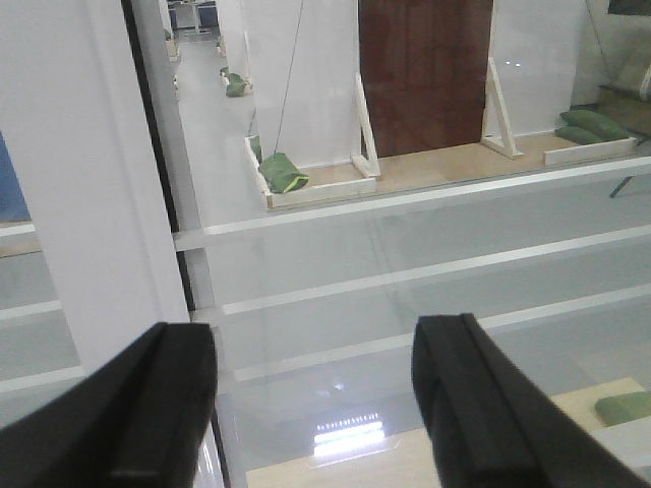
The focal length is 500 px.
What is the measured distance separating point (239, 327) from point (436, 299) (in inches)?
6.49

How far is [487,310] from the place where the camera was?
441mm

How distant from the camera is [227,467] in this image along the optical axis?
463mm

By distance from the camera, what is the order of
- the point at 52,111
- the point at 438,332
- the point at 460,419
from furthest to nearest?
the point at 52,111, the point at 438,332, the point at 460,419

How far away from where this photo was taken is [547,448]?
0.245 ft

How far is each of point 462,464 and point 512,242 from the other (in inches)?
14.14

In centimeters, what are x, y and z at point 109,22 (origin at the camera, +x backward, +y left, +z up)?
(-28.3, 11.6, 11.1)

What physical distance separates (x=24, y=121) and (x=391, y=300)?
28.6 centimetres

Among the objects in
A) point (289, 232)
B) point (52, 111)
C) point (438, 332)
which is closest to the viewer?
point (438, 332)

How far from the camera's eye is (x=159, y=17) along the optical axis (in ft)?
1.016

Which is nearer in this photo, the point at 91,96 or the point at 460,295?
the point at 91,96

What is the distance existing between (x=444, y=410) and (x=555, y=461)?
0.089 ft

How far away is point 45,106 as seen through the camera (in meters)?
0.294

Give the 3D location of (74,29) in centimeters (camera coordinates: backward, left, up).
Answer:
(-28.1, 13.5, 10.6)

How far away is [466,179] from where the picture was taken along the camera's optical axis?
1.268ft

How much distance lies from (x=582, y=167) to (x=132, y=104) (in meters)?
0.334

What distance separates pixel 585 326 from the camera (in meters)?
0.475

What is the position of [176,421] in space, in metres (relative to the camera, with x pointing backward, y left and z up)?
(-0.082, 0.023, -0.032)

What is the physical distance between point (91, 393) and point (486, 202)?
353mm

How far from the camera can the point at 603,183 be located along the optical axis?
40.8 cm

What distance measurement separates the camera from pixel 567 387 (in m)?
0.512

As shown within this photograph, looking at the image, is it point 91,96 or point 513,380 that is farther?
point 91,96
